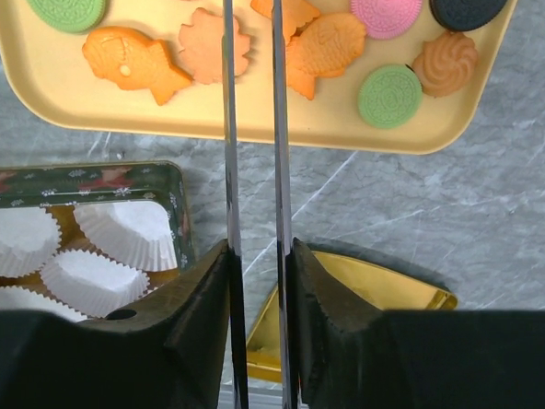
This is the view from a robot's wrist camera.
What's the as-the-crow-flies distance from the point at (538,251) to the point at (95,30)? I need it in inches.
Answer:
16.0 in.
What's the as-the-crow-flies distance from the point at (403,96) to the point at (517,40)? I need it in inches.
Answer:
3.4 in.
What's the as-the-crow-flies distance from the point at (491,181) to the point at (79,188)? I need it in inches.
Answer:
12.3 in.
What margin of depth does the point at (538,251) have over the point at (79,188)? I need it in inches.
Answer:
4.2 in.
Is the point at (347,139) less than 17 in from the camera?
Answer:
Yep.
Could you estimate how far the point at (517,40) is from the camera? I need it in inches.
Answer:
9.5 in.
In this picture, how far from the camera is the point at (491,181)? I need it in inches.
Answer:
11.7 in.
